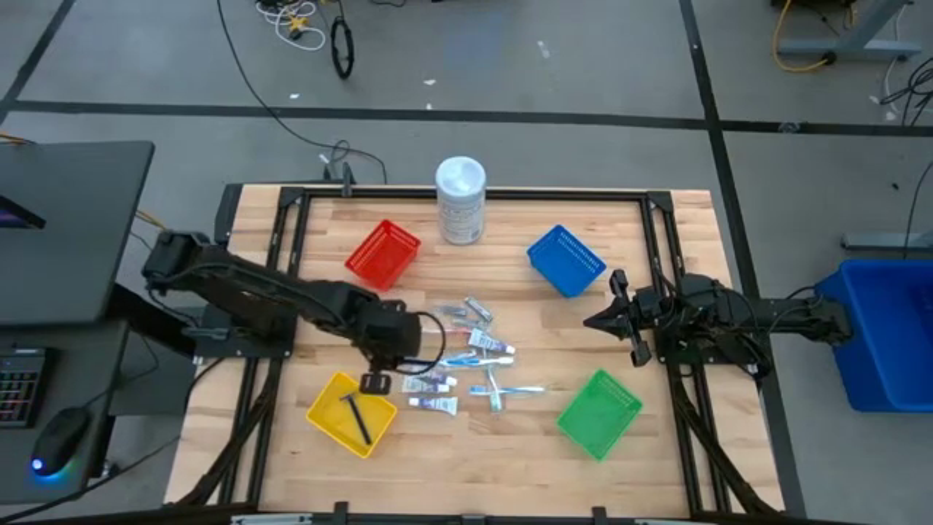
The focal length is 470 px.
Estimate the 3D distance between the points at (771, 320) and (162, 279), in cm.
101.8
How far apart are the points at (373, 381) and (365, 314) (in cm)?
14.8
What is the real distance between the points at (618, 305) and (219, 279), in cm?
66.9
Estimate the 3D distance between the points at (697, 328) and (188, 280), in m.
0.884
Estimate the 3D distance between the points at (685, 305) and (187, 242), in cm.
81.3
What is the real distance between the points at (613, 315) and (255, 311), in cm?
68.6
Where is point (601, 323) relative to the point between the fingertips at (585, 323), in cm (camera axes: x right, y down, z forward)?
2.7, -0.2, -1.3
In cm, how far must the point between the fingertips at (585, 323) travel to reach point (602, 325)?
3.2
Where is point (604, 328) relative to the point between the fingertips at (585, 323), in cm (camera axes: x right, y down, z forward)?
3.6, 1.1, -0.1
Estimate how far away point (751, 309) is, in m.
0.850
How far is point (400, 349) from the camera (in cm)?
80.4
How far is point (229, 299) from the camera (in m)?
0.819
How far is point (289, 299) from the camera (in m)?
0.684
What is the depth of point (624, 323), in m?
0.845
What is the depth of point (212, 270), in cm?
64.9
